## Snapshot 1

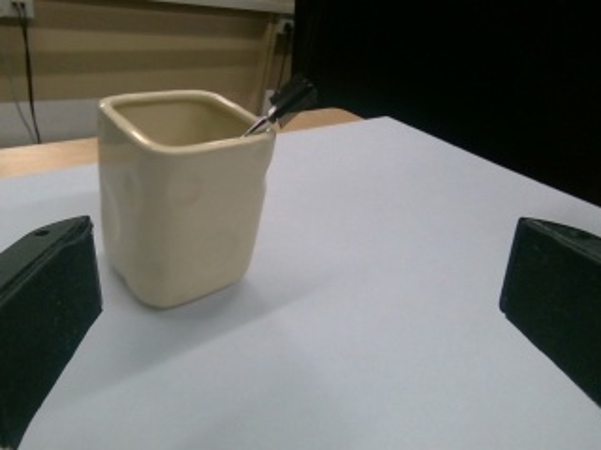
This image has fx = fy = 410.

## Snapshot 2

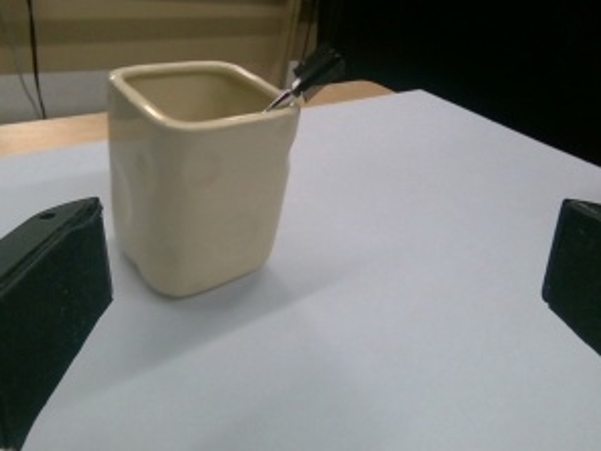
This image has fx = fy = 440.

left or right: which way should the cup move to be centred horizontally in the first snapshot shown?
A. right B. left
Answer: A.
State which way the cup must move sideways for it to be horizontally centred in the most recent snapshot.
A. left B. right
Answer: B.
